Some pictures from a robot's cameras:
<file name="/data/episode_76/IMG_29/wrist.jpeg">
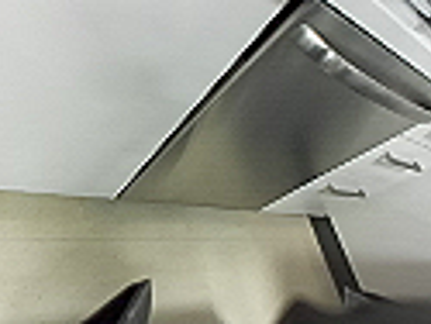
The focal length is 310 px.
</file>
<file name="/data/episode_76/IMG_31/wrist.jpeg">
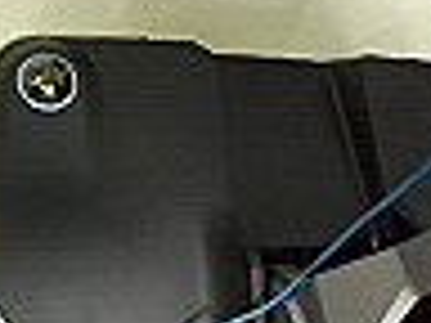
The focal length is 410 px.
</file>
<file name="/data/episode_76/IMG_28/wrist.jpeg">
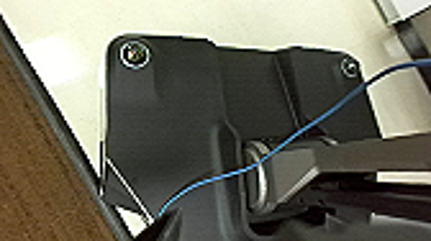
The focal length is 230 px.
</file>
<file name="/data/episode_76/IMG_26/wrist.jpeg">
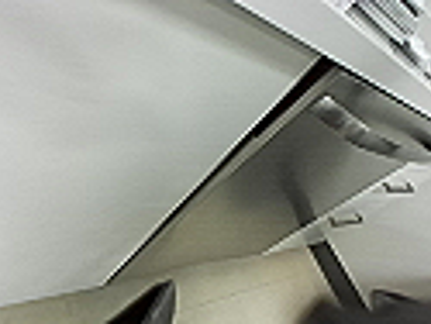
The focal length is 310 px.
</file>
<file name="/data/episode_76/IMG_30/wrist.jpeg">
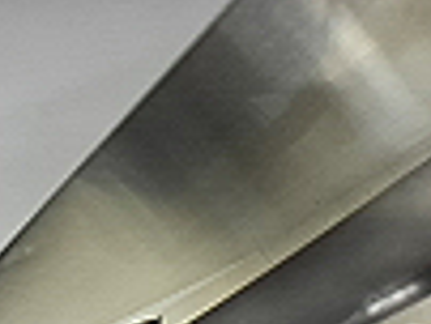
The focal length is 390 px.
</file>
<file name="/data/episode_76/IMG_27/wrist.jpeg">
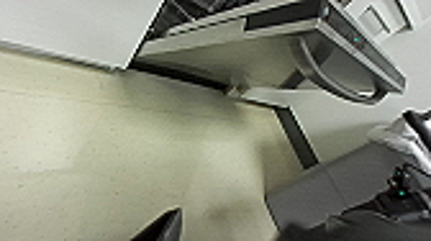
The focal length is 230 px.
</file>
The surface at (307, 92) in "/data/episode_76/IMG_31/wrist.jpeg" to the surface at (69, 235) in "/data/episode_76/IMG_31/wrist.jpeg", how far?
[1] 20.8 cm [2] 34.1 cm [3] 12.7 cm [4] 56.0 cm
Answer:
[2] 34.1 cm
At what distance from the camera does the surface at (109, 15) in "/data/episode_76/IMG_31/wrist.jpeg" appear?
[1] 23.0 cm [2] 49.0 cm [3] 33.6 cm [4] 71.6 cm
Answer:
[4] 71.6 cm
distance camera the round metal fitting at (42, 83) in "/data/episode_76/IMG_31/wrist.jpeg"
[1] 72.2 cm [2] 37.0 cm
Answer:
[2] 37.0 cm
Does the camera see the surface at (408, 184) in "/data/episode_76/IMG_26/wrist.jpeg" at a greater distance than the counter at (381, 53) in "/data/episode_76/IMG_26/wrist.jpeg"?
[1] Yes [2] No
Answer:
[1] Yes
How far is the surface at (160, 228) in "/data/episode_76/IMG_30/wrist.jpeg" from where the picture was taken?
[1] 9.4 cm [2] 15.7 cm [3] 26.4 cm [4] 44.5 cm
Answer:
[2] 15.7 cm
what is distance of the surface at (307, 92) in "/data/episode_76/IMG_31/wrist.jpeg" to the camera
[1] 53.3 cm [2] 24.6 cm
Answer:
[1] 53.3 cm
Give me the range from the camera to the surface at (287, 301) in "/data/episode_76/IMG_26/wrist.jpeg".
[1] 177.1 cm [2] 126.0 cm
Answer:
[2] 126.0 cm
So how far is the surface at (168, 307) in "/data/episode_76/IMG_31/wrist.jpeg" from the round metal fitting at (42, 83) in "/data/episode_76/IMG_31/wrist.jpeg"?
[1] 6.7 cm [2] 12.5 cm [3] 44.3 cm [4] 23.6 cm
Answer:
[4] 23.6 cm
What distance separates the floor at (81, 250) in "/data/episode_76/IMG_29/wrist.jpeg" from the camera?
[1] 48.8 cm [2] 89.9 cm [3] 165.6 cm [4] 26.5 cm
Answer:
[2] 89.9 cm
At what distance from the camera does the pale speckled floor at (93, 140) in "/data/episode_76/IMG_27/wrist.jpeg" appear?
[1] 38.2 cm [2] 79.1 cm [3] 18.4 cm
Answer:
[2] 79.1 cm
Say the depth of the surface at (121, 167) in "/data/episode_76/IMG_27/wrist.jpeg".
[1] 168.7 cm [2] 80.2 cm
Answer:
[2] 80.2 cm
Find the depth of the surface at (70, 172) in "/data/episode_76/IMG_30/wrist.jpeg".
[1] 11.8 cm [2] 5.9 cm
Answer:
[1] 11.8 cm
